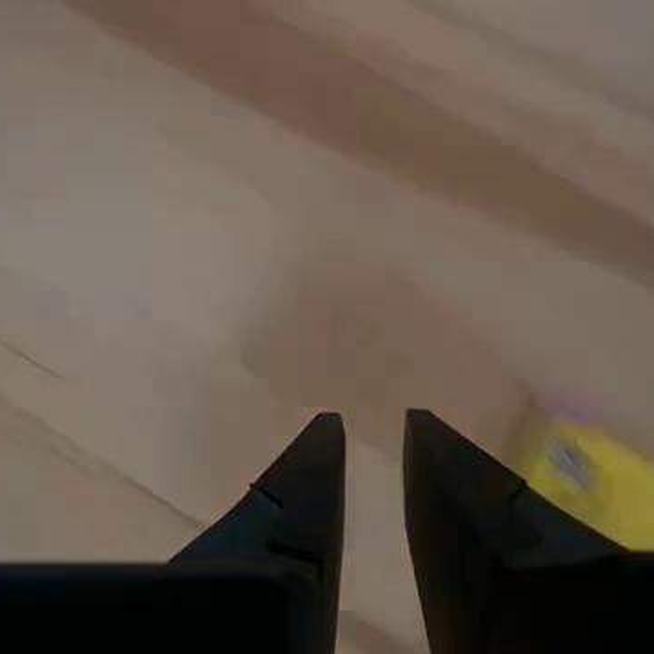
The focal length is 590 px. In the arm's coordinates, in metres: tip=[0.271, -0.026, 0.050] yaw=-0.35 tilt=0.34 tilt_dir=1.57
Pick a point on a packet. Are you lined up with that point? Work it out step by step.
Packet: pixel (625, 489)
Spot straight below the gripper: (365, 387)
Gap right in the image ~ 0.071 m
Gap up in the image ~ -0.025 m
Image right, in the arm's axes = (cos(yaw), sin(yaw)) = (cos(-0.35), sin(-0.35)) = (0.939, -0.343)
Image up, in the arm's axes = (-sin(yaw), cos(yaw)) = (0.343, 0.939)
Move = gap right * image right + gap up * image up = 0.071 * (0.939, -0.343) + (-0.025) * (0.343, 0.939) = (0.058, -0.048) m
Goal = tip + move = (0.271, -0.026) + (0.058, -0.048) = (0.329, -0.074) m
Distance to move = sqrt(0.058**2 + (-0.048)**2) = 0.075 m
Lined up (within 0.02 m)? 0.075 >= 0.02, so no
